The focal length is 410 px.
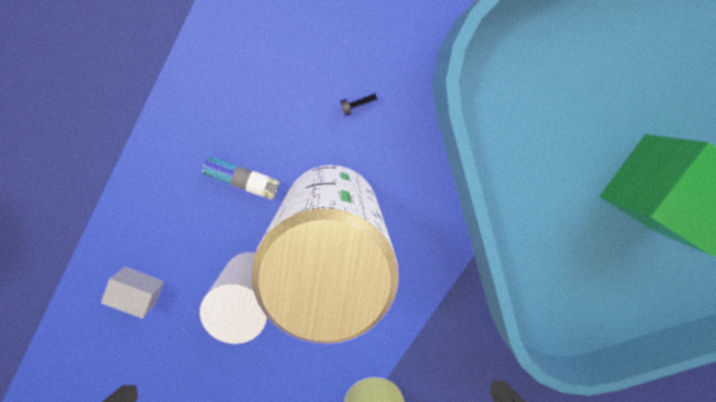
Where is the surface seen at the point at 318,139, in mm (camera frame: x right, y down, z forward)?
(-28, -43, 288)

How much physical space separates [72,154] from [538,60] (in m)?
0.323

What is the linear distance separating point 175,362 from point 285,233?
0.721 feet

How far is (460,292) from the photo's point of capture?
0.322m

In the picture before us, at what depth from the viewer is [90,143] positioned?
0.928ft

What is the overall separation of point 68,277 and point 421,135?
278 mm

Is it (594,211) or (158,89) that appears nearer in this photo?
(158,89)

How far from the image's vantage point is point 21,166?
28.5cm

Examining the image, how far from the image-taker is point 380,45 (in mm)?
274

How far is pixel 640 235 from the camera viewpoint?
0.312m

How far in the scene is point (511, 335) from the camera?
0.288m

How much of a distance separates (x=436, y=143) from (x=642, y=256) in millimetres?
183

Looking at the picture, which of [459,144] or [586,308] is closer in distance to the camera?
[459,144]

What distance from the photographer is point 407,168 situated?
295 millimetres

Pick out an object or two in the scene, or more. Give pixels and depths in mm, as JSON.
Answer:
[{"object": "block", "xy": [132, 292], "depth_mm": 288}, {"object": "battery", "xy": [241, 178], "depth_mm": 278}, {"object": "bolt", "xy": [357, 103], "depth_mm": 274}, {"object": "can", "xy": [326, 259], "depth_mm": 180}, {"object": "cylinder", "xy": [233, 304], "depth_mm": 257}, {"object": "tray", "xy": [554, 168], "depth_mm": 296}]

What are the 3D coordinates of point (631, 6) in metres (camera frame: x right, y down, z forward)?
(0.179, -0.128, 0.271)

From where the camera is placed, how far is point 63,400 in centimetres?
33.1

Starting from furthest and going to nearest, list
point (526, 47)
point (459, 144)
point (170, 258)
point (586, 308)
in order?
1. point (586, 308)
2. point (170, 258)
3. point (526, 47)
4. point (459, 144)
